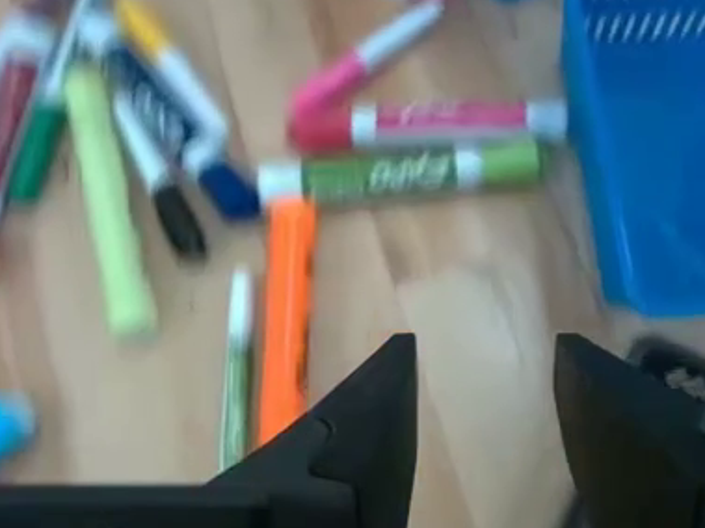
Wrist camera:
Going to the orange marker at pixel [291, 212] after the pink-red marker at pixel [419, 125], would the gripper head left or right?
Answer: Left.
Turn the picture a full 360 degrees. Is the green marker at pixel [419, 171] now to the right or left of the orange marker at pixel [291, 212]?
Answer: Right.
